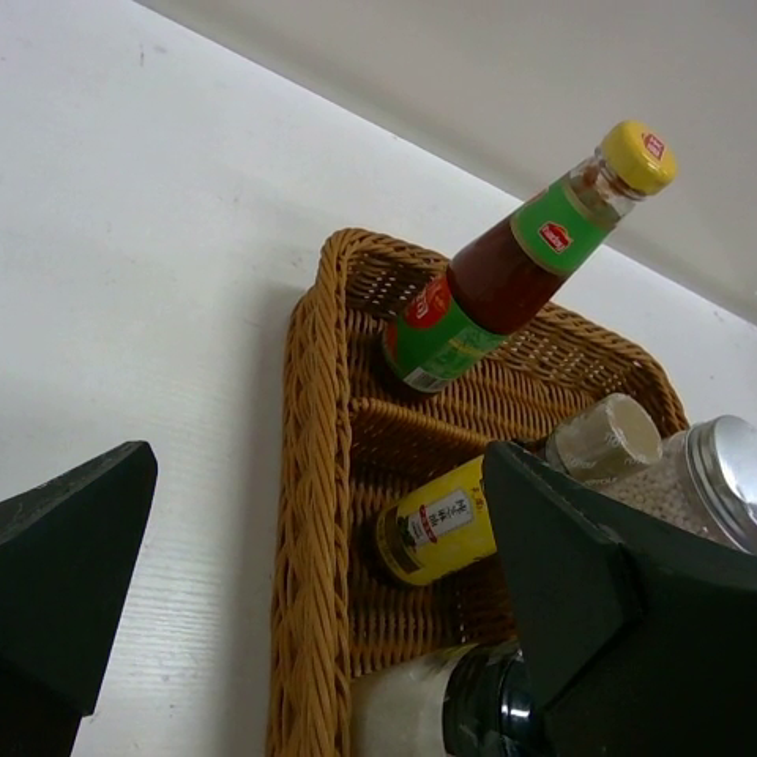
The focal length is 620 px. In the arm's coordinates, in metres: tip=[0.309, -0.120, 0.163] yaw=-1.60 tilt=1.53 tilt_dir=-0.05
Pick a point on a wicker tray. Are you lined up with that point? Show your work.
Wicker tray: at (335, 595)
Going straight down, the gripper lands at: (141, 615)
Gap right in the image ~ 0.058 m
Gap up in the image ~ 0.002 m
Image right, in the arm's axes = (cos(yaw), sin(yaw)) = (cos(-1.60), sin(-1.60)) = (-0.029, -1.000)
Image up, in the arm's axes = (-sin(yaw), cos(yaw)) = (1.000, -0.029)
Move = gap right * image right + gap up * image up = 0.058 * (-0.029, -1.000) + 0.002 * (1.000, -0.029) = (0.000, -0.058) m
Goal = tip + move = (0.309, -0.120) + (0.000, -0.058) = (0.309, -0.178) m
Distance to move = sqrt(0.000**2 + (-0.058)**2) = 0.058 m
Lined up (within 0.02 m)? 0.058 >= 0.02, so no
